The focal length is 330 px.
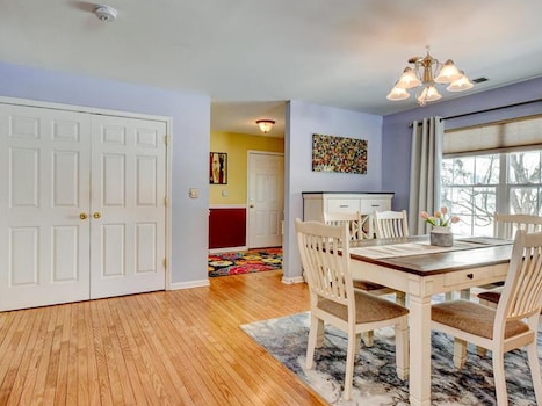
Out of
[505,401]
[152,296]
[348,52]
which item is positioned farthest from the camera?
[152,296]

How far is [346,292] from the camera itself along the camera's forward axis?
6.03ft

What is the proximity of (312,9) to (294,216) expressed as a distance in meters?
2.52

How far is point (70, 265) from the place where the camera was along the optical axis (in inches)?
126

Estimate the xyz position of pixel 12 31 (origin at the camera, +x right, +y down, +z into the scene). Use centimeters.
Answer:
(-186, -123, 229)

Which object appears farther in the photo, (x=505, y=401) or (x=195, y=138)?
(x=195, y=138)

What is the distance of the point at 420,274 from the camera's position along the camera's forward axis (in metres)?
1.65

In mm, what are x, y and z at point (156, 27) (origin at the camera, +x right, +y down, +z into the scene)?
(-802, -1221, 2256)

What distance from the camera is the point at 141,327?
269 cm

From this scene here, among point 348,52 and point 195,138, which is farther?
point 195,138

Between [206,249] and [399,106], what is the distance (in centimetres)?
310

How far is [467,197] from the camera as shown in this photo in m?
4.03

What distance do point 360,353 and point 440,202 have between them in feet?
8.14

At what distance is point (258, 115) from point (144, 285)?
2.80 meters

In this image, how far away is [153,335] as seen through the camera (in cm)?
254

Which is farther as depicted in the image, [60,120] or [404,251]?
[60,120]

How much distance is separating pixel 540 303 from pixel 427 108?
3094 millimetres

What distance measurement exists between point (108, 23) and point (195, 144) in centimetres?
172

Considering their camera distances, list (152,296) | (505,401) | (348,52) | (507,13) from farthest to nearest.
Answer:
(152,296), (348,52), (507,13), (505,401)

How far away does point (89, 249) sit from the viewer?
3291 millimetres

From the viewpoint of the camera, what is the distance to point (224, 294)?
12.0ft

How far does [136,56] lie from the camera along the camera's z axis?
2.72m

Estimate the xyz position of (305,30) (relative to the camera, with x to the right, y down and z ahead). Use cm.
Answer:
(24, -121, 233)
